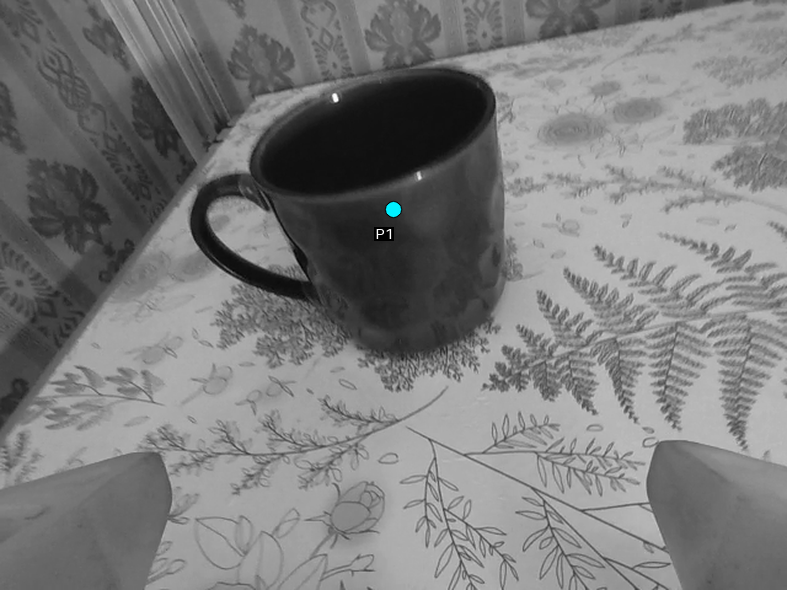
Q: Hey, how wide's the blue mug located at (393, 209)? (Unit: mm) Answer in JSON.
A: {"answer_mm": 117}
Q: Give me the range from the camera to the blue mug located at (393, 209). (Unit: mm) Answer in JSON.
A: {"answer_mm": 141}
